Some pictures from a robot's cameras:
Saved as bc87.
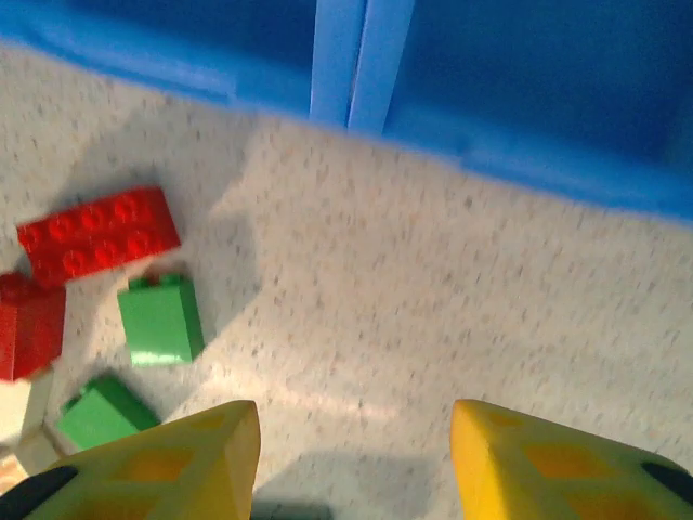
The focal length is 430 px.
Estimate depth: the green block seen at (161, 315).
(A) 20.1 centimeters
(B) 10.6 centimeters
A
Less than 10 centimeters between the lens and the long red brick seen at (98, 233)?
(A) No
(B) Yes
A
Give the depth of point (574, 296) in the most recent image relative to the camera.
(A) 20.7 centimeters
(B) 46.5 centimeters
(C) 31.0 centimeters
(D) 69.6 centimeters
A
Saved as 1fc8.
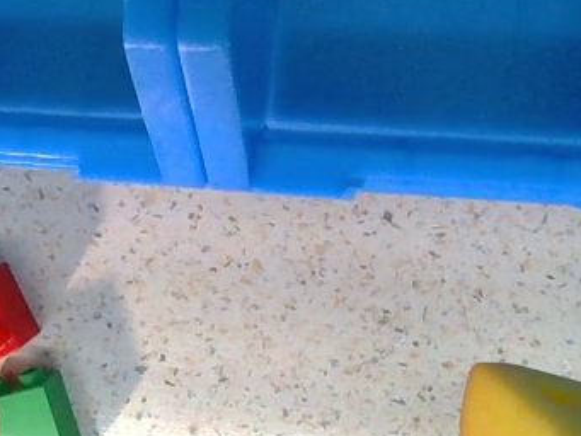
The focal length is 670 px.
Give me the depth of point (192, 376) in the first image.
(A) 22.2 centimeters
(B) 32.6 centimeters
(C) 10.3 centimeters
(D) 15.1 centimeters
A
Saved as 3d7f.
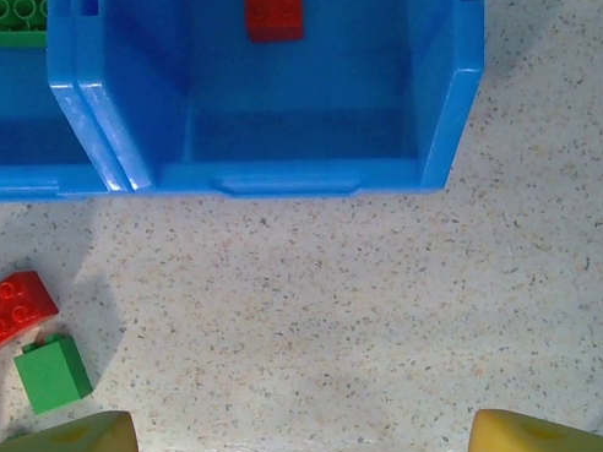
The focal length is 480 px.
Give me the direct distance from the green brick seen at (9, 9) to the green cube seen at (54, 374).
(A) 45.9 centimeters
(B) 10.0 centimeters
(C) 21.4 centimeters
C
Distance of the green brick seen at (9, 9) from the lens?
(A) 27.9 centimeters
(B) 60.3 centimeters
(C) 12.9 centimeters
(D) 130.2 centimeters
A
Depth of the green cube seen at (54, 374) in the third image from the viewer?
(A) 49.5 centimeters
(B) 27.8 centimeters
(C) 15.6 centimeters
B
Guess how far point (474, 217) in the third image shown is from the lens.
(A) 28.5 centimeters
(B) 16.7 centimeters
A
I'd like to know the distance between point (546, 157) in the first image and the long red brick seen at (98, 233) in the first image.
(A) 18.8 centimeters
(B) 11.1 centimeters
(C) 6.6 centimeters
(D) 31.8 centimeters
A
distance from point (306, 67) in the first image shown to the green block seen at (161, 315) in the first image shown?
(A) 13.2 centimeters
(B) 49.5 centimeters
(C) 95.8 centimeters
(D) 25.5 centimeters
A
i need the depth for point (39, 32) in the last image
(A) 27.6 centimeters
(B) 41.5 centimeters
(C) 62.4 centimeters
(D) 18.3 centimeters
A
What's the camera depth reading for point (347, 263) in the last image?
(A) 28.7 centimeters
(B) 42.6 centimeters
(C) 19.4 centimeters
A
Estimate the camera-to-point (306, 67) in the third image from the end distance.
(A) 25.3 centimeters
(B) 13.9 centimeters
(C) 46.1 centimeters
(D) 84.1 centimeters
B
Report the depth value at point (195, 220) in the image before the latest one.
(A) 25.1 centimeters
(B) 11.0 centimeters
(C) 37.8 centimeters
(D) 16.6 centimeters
A
